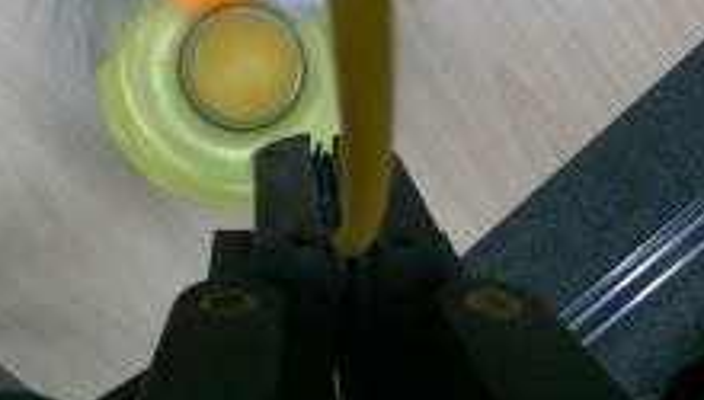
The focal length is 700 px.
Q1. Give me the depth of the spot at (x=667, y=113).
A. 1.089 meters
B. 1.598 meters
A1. A.

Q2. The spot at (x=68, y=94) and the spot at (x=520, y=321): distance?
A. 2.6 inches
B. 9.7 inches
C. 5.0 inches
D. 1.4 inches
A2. B.

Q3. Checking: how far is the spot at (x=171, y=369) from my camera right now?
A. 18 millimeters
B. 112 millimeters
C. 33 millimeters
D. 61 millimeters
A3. D.

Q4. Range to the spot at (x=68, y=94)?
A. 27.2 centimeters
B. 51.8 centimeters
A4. A.

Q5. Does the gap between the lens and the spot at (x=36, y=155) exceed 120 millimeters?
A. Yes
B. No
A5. A.

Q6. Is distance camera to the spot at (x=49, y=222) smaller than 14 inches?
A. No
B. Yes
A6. B.

